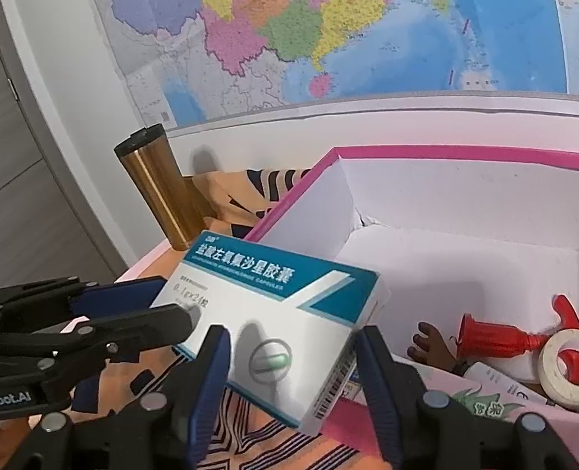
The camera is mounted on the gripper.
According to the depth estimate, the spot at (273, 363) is 123 millimetres from the camera.
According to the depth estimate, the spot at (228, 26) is 405 millimetres from the camera.
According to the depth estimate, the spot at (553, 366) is 163 millimetres from the camera.
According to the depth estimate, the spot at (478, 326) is 216 millimetres from the camera.
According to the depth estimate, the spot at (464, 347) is 215 millimetres from the camera.
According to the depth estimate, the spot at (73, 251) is 1262 millimetres from the camera.
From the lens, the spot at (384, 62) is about 315 millimetres away.
